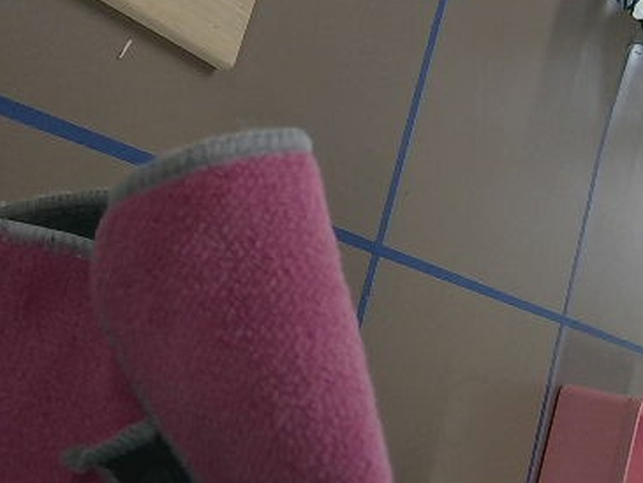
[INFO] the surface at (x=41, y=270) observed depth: 213 millimetres
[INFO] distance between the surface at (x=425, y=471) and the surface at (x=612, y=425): 281 millimetres
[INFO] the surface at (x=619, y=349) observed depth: 1168 millimetres
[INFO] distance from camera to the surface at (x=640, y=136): 1124 millimetres
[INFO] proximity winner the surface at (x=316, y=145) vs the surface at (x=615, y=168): the surface at (x=316, y=145)
